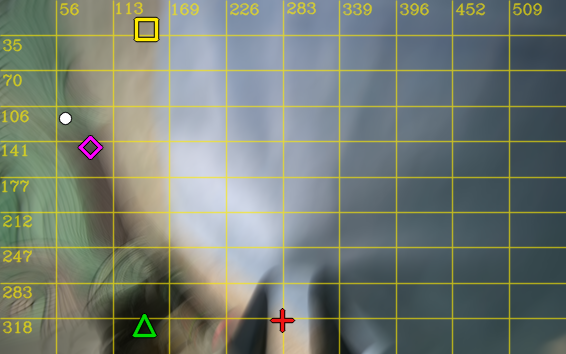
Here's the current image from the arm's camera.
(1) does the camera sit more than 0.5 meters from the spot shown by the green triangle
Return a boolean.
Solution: False
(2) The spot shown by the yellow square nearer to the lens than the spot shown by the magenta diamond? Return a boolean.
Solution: True
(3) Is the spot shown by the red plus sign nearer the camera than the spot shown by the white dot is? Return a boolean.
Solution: True
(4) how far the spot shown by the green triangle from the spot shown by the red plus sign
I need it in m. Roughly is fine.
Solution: 0.30 meters.
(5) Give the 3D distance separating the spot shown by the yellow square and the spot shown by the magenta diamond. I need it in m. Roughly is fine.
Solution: 0.47 meters.
